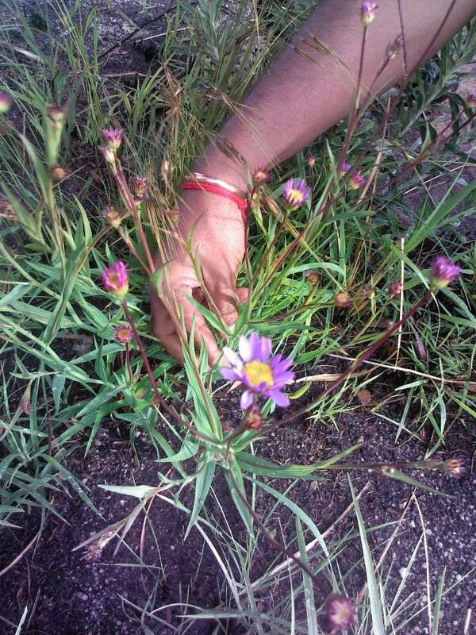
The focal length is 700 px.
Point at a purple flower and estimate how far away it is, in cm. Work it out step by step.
Location: (258, 371)
Endpoints: (239, 343), (286, 405)
Apparent size = √((286 - 239)² + (405 - 343)²) = 78 px
Physical size ≈ 5.1 cm
Distance from the camera = focal length × physical size / apparent size = 700 × 5.1 / 78 = 45.8 cm
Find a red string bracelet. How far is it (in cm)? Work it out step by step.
Location: (220, 193)
Endpoints: (184, 181), (248, 207)
Apparent size = √((248 - 184)² + (207 - 181)²) = 69 px
Physical size ≈ 6.2 cm
Distance from the camera = focal length × physical size / apparent size = 700 × 6.2 / 69 = 62.9 cm
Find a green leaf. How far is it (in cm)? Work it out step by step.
Location: (201, 487)
Endpoints: (184, 539), (209, 456)
Apparent size = √((209 - 184)² + (539 - 456)²) = 87 px
Physical size ≈ 6.7 cm
Distance from the camera = focal length × physical size / apparent size = 700 × 6.7 / 87 = 53.9 cm
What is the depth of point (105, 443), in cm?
61.2
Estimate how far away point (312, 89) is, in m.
0.626
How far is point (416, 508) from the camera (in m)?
0.615
